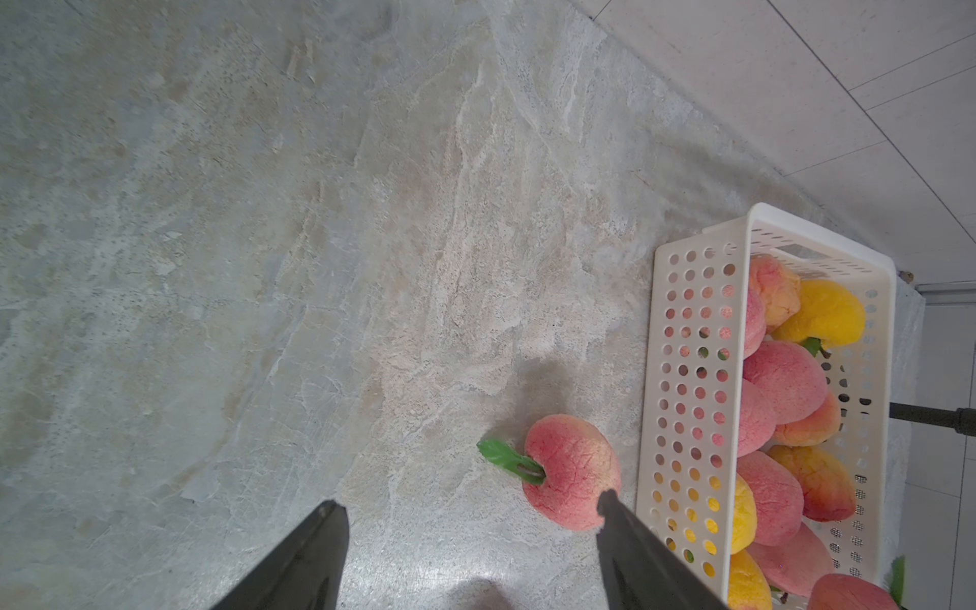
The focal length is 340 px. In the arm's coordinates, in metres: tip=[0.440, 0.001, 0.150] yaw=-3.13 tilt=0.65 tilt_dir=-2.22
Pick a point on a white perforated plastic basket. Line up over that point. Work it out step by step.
White perforated plastic basket: at (689, 437)
Going straight down, the gripper lands at: (386, 407)
Gap right in the image ≈ 0.223 m
Gap up in the image ≈ -0.034 m
Image right, in the arm's axes = (cos(yaw), sin(yaw)) = (cos(-3.13), sin(-3.13)) = (-1.000, -0.012)
Image up, in the arm's axes = (-sin(yaw), cos(yaw)) = (0.012, -1.000)
Move = gap right * image right + gap up * image up = 0.223 * (-1.000, -0.012) + (-0.034) * (0.012, -1.000) = (-0.223, 0.031) m
New position = tip + move = (0.440, 0.001) + (-0.223, 0.031) = (0.217, 0.032) m
Distance to move = sqrt((-0.223)^2 + 0.031^2) = 0.225 m
Lined up already (within 0.02 m)? 0.225 >= 0.02, so no
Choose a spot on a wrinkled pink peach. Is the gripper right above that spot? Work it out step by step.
Wrinkled pink peach: at (567, 446)
Going straight down, the gripper lands at: (386, 407)
Gap right in the image ≈ 0.103 m
Gap up in the image ≈ -0.022 m
Image right, in the arm's axes = (cos(yaw), sin(yaw)) = (cos(-3.13), sin(-3.13)) = (-1.000, -0.012)
Image up, in the arm's axes = (-sin(yaw), cos(yaw)) = (0.012, -1.000)
Move = gap right * image right + gap up * image up = 0.103 * (-1.000, -0.012) + (-0.022) * (0.012, -1.000) = (-0.103, 0.021) m
New position = tip + move = (0.440, 0.001) + (-0.103, 0.021) = (0.337, 0.022) m
Distance to move = sqrt((-0.103)^2 + 0.021^2) = 0.105 m
Lined up (within 0.02 m)? 0.105 >= 0.02, so no
